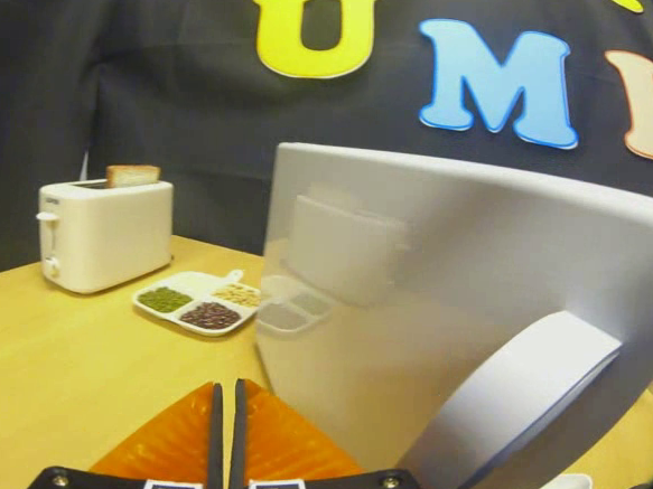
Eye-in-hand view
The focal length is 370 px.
At what distance from the camera does the surface at (401,1) appear in centimetres?
Approximately 65.2 cm

The surface at (90,191) is how far from the white toaster at (102,235) in centimetres?
Approximately 6.9 cm

The white toaster at (102,235) vs the surface at (354,73): is the first one nearer the camera?
Yes

depth from camera for the surface at (90,191)
Use centimetres.
Approximately 39.6 cm

What depth does the camera see the surface at (385,84) at in centimetres?
Approximately 69.6 cm

Any idea how far the surface at (136,397) is from the surface at (354,73) in centimetres?
Approximately 75.9 cm

